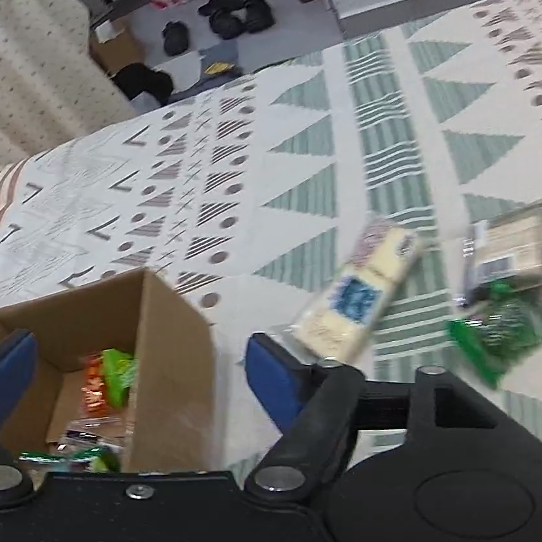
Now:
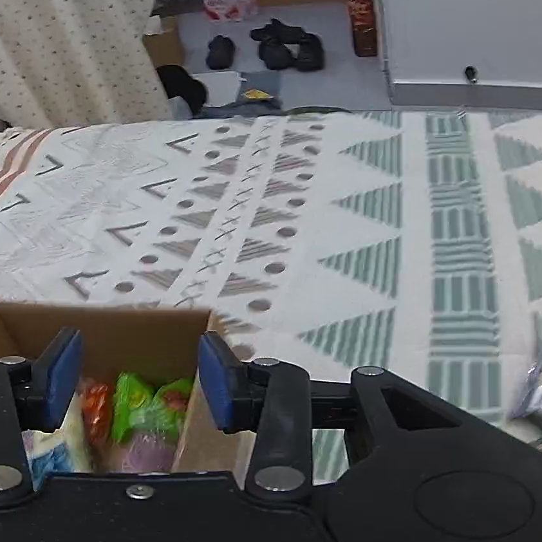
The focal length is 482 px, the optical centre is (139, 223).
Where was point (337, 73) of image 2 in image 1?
[288, 24]
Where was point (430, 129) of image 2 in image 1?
[349, 57]
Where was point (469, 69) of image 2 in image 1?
out of view
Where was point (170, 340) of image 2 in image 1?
[130, 302]
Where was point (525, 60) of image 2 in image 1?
out of view
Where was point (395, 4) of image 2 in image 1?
out of view
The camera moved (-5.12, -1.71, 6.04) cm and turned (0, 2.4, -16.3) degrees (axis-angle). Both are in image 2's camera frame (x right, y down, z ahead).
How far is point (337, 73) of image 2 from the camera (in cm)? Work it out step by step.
Same point in image 1: (288, 24)
Lens distortion: too large to triangulate
Depth by eye ~ 159.1 cm
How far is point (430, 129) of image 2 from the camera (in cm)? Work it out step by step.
Same point in image 1: (349, 57)
Lens distortion: too large to triangulate
Depth by eye ~ 45.7 cm
